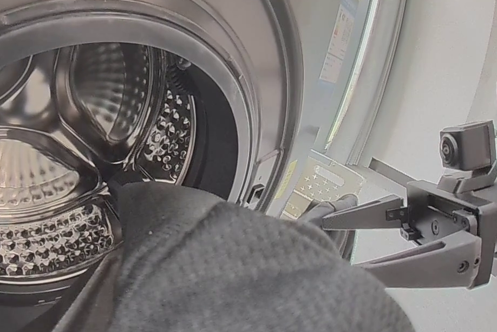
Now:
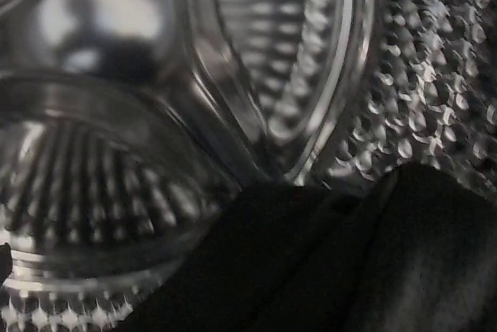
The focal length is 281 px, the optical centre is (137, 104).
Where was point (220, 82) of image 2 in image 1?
[77, 122]
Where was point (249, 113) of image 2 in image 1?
[94, 133]
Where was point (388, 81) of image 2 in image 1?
[164, 117]
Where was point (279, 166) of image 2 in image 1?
[114, 157]
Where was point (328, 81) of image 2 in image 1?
[137, 116]
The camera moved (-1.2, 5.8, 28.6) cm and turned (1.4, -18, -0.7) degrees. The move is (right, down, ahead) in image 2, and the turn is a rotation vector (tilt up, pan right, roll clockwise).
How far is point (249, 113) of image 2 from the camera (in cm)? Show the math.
In image 1: (94, 133)
Lens distortion: too large to triangulate
Estimated depth ≈ 22.4 cm
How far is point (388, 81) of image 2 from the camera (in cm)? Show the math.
In image 1: (164, 117)
Lens distortion: too large to triangulate
Estimated depth ≈ 19.3 cm
